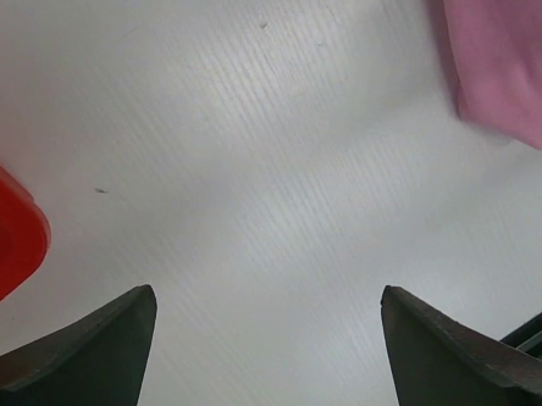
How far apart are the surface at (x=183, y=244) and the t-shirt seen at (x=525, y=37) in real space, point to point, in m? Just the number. 0.254
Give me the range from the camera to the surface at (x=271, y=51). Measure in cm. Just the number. 28.5
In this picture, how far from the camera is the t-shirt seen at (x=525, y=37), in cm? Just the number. 31.3
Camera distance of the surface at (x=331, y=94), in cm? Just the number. 30.0
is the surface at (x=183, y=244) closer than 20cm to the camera No
